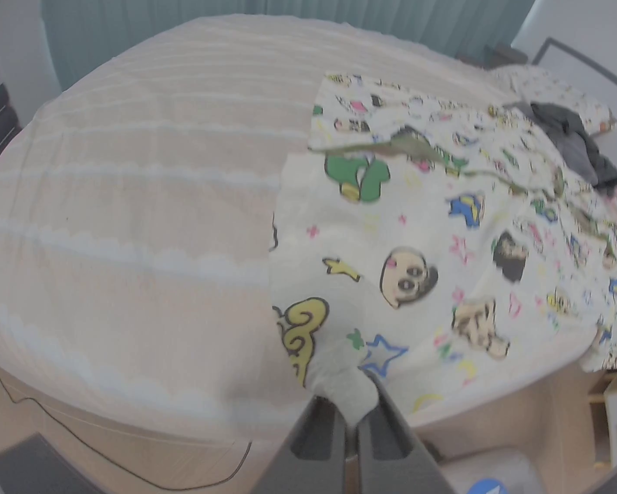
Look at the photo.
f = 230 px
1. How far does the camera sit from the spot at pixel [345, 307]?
Roughly 4.5 in.
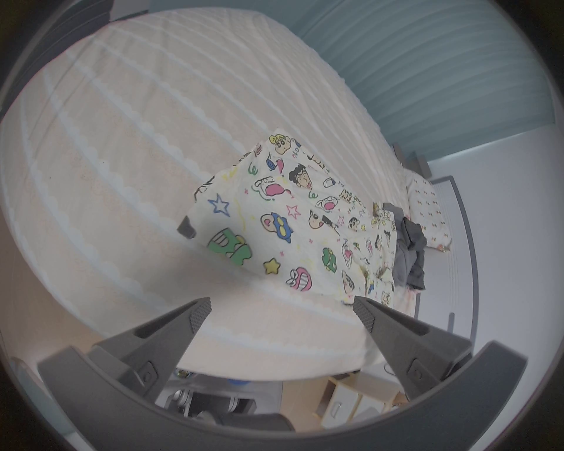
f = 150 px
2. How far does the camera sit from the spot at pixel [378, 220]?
Roughly 16.6 in.
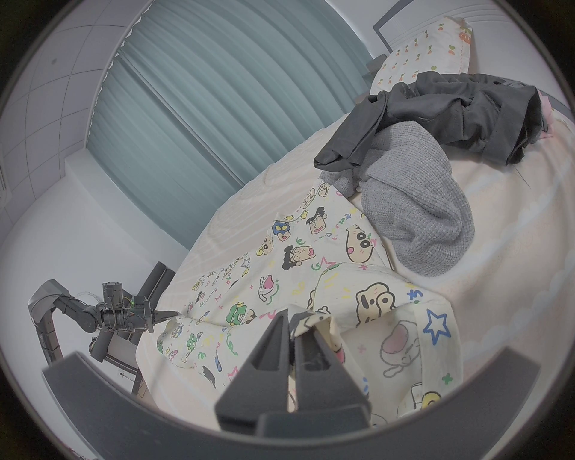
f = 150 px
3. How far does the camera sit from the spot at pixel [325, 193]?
Roughly 10.7 in.
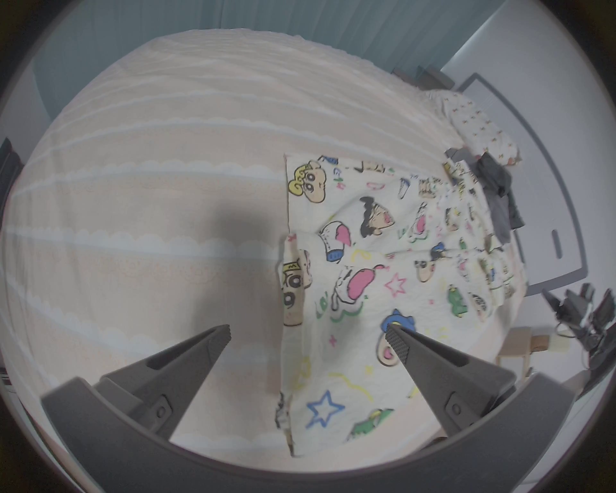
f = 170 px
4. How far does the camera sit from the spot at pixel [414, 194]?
Roughly 8.3 in.
